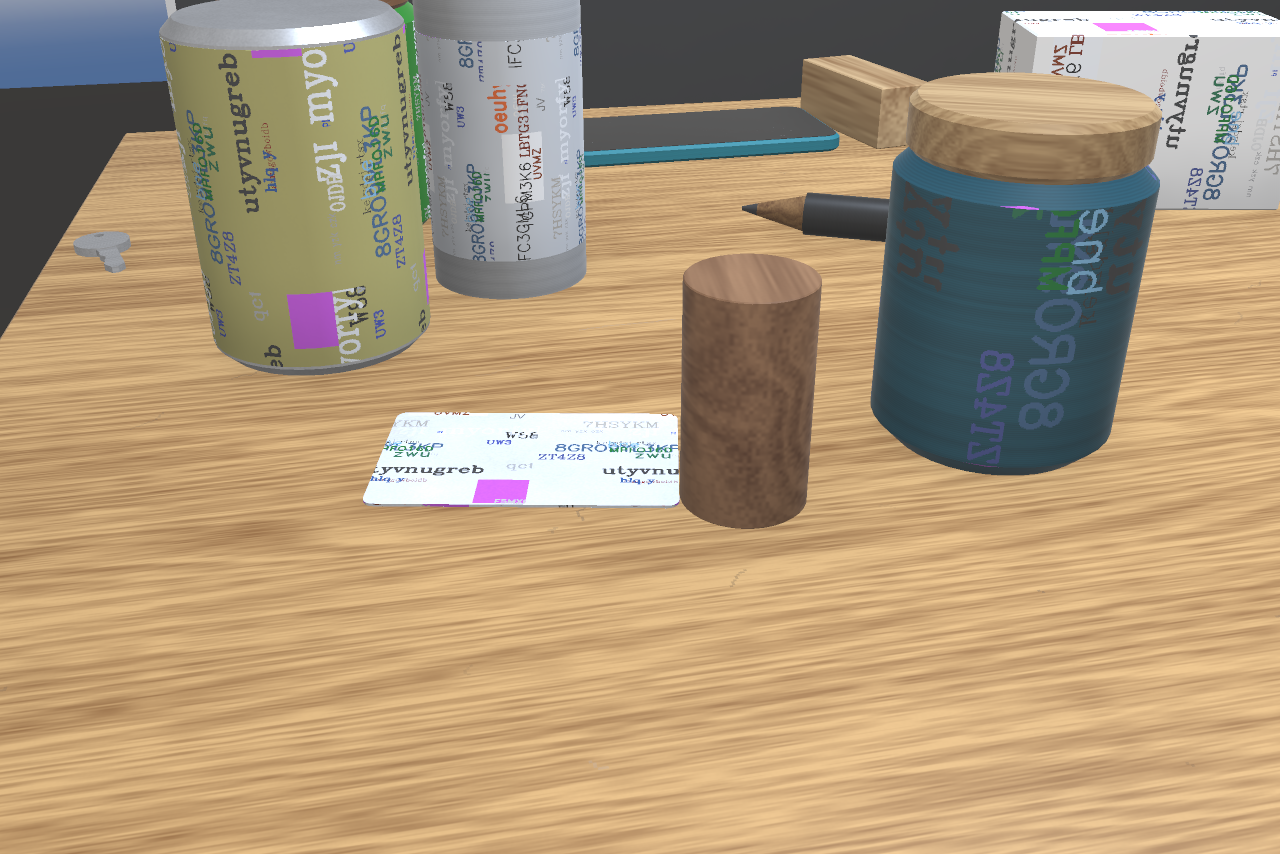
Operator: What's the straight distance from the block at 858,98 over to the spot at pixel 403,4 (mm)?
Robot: 267 millimetres
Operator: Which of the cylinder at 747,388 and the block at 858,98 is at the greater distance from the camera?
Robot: The block
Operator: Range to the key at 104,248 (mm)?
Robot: 505 millimetres
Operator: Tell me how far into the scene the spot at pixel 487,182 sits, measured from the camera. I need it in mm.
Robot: 442 millimetres
